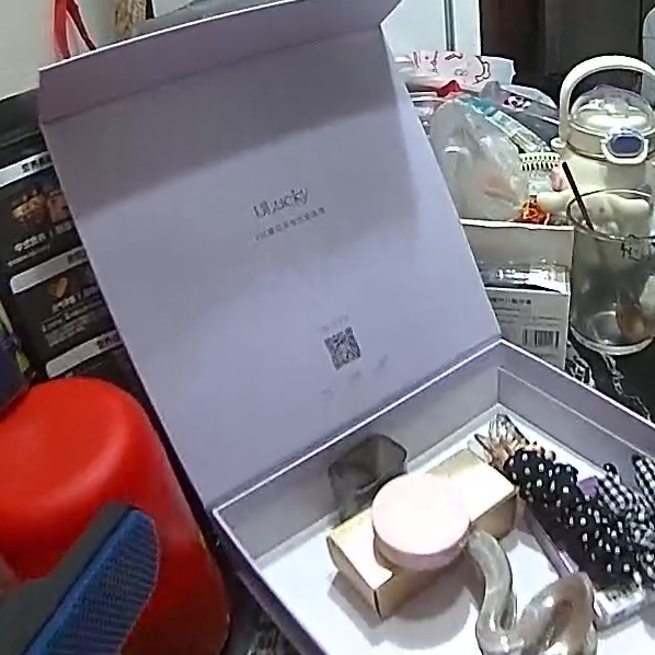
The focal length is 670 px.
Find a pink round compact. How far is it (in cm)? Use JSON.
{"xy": [422, 524], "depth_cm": 32.0}
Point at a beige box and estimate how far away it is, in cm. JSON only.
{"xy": [489, 494], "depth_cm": 35.9}
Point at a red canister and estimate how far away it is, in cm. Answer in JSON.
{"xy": [76, 445], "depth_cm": 24.6}
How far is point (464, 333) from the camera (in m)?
0.430
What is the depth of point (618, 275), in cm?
51.3
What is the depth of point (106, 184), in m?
0.312
